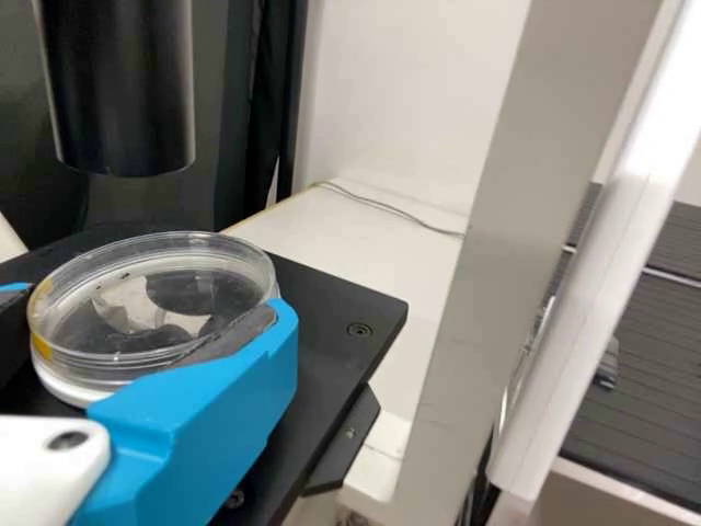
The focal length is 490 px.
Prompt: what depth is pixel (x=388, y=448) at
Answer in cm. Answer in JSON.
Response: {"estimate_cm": 16.4}

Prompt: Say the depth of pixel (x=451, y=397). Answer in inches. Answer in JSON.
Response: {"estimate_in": 5.3}

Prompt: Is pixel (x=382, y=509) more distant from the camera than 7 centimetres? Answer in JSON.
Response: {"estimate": true}

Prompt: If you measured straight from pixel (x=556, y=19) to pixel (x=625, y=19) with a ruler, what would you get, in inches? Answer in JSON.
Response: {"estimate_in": 0.5}

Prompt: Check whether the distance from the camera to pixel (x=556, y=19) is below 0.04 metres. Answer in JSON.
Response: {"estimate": false}

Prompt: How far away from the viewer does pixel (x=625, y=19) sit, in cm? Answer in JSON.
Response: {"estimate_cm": 9.0}

